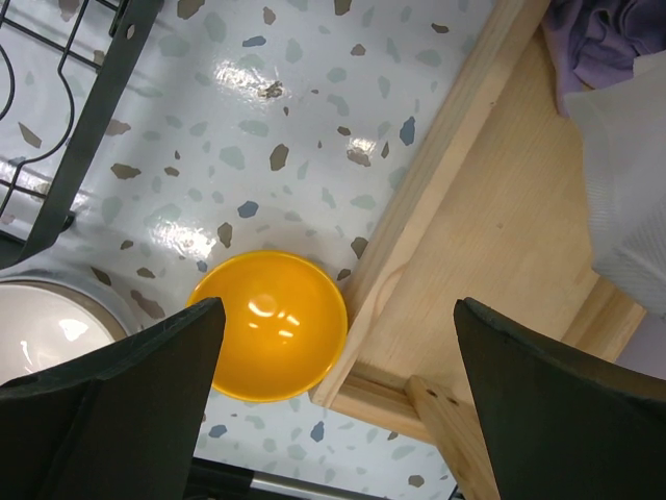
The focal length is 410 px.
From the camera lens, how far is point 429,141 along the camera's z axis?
0.31 metres

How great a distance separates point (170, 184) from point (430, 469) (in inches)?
14.26

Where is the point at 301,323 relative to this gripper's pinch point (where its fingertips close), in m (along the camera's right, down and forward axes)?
(-0.029, 0.033, 0.162)

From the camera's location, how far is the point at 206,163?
298mm

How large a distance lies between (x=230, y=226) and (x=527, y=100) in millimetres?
256

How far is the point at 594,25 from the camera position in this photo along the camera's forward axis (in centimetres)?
28.8

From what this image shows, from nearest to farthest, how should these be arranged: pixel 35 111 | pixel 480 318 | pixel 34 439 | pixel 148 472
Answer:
pixel 34 439, pixel 148 472, pixel 480 318, pixel 35 111

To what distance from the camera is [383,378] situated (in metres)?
0.36

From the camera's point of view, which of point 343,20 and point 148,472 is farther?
point 343,20

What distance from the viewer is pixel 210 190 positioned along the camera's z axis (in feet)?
0.99

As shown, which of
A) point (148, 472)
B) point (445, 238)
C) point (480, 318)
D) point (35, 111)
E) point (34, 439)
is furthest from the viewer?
point (445, 238)

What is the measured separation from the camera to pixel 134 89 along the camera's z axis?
0.908 feet

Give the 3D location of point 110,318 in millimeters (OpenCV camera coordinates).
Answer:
(-138, 37, 242)

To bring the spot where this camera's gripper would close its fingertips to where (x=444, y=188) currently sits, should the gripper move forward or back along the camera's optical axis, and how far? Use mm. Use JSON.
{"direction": "forward", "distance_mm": 132}

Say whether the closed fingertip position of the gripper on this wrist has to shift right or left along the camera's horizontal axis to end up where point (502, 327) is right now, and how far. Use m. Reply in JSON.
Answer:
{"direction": "right", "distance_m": 0.045}

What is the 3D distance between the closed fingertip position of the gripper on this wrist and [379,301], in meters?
0.15

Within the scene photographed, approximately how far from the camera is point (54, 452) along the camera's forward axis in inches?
2.52

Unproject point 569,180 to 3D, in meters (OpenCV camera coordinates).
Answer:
(0.198, -0.066, 0.352)

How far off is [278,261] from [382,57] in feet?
0.56

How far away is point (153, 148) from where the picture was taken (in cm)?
28.9

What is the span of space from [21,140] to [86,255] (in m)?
0.09

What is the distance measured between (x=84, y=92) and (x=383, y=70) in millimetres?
208

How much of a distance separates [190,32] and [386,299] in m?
0.23

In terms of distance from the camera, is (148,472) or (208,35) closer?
(148,472)

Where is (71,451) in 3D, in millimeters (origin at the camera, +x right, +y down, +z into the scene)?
(-45, 33, 68)

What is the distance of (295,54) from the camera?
0.29m
